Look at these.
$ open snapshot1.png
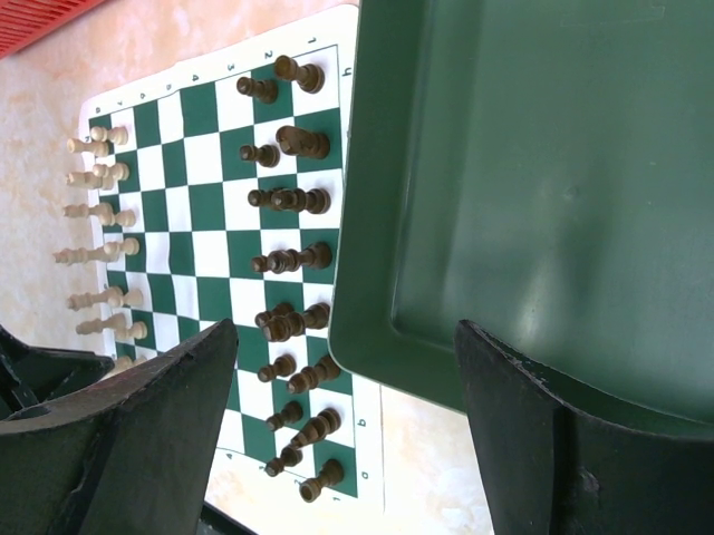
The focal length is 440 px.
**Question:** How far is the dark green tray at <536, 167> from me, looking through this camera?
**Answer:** 21.2 centimeters

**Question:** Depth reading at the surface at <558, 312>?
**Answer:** 21.4 centimeters

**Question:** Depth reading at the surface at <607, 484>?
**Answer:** 6.2 centimeters

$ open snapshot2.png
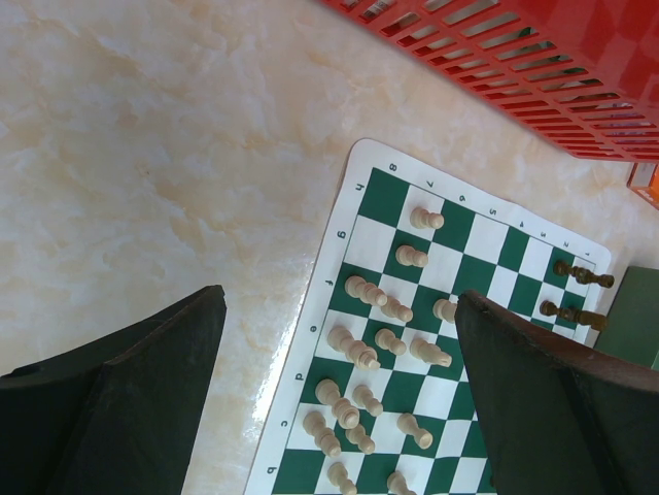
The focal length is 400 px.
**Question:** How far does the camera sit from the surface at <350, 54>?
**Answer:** 28.4 centimeters

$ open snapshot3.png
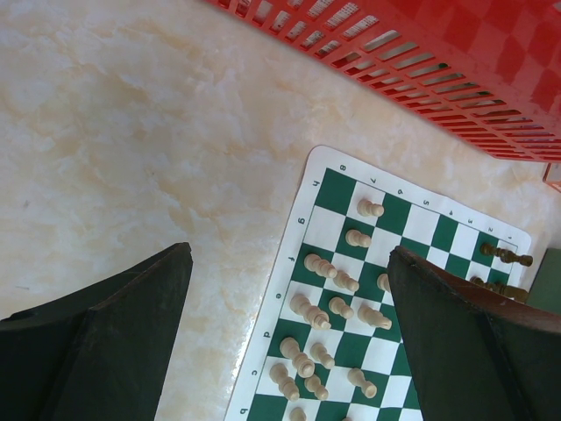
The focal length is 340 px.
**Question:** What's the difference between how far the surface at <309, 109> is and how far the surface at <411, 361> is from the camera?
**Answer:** 19.5 centimeters

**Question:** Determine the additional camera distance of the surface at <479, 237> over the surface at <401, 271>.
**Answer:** 27.7 centimeters

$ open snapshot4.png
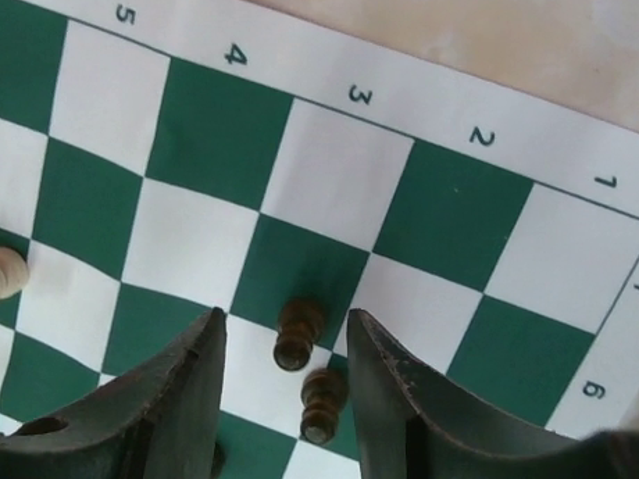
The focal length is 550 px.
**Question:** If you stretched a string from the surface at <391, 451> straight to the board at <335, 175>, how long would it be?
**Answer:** 9.8 centimeters

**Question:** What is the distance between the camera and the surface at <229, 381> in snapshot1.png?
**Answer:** 13.9 centimeters

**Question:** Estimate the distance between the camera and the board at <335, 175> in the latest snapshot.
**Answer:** 16.5 centimeters

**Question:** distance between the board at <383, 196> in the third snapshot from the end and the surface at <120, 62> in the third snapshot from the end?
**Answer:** 19.1 centimeters

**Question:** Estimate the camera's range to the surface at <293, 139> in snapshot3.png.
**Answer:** 31.2 centimeters

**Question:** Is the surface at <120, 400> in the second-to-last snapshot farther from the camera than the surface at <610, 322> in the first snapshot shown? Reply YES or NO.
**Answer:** NO

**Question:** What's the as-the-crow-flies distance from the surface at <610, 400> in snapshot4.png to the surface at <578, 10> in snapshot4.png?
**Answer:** 11.8 centimeters

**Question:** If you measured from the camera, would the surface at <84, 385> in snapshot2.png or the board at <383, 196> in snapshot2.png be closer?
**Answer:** the surface at <84, 385> in snapshot2.png

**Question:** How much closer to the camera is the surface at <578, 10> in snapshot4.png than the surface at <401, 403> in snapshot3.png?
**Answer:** 23.8 centimeters

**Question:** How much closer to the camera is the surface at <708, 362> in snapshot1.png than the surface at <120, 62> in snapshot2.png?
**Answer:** 4.4 centimeters

